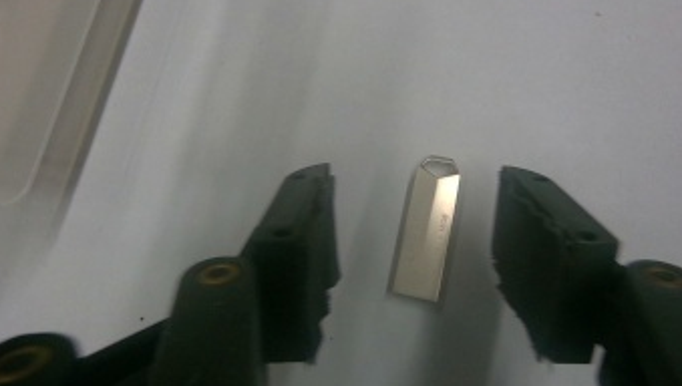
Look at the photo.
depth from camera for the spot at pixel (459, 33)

That's 5.1in.

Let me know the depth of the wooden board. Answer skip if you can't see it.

skip

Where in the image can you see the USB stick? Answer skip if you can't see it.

(427, 228)

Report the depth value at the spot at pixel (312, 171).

Around 4.0in.

